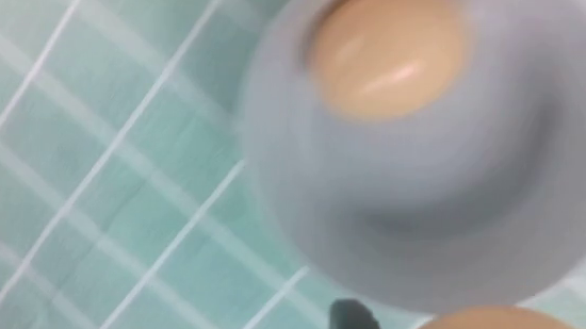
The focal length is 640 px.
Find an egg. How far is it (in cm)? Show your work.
Pixel: (390, 48)
Edge pixels: (313, 74), (464, 21)
Size in the image = sqrt((464 - 313)^2 + (74 - 21)^2) = 160 px
Actual size ≈ 5.0 cm
Distance = focal length * actual size / size in the image = 640 * 5.0 / 160 = 20.0 cm
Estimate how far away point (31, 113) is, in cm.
29.2
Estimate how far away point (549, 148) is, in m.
0.232
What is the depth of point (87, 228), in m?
0.295
